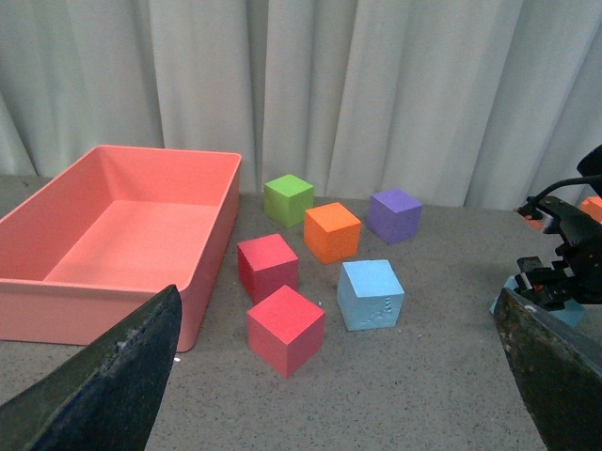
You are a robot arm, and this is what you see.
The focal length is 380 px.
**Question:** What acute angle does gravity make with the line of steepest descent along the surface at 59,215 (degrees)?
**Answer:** 1°

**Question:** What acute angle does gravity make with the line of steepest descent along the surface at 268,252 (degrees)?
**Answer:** 89°

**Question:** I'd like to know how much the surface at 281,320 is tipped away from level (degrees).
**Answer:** 2°

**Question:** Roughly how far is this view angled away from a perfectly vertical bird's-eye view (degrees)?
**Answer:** 58°

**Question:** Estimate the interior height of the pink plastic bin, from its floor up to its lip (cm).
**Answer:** 9.8cm

